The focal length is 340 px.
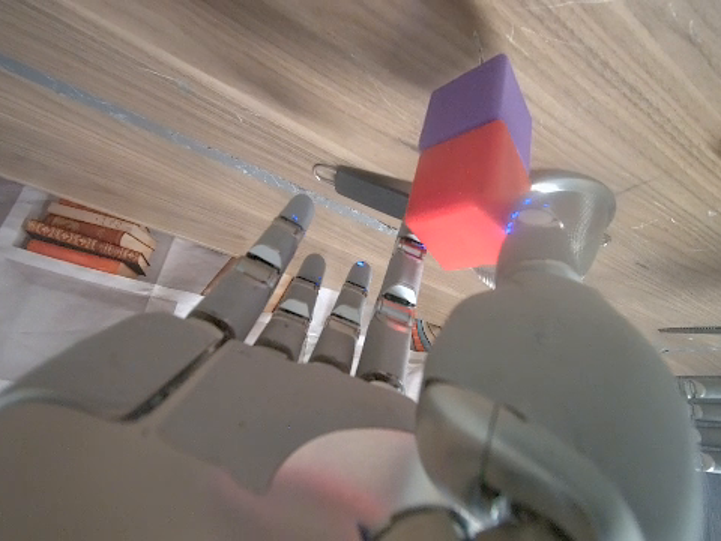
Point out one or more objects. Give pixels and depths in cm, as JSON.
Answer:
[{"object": "purple cube", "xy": [470, 104], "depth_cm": 14.7}]

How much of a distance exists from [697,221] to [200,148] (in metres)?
0.44

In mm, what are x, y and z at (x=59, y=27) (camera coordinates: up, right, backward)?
(145, -195, -229)

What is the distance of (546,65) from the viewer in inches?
7.43

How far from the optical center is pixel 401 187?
1.013 feet

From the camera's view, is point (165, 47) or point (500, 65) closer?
point (500, 65)

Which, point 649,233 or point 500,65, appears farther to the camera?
point 649,233

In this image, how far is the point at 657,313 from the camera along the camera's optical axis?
45.2cm

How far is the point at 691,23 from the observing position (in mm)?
159

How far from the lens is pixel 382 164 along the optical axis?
287 millimetres

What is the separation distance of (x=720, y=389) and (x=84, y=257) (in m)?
0.76

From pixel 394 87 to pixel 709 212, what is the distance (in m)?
0.27

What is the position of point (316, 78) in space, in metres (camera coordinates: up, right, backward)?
(0.116, -0.029, -0.226)

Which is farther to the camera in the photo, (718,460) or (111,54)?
(718,460)

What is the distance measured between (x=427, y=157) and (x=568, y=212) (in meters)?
0.17

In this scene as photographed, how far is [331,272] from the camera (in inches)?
21.10

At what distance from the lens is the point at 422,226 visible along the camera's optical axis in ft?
0.45

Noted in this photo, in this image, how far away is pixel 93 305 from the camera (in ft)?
1.52
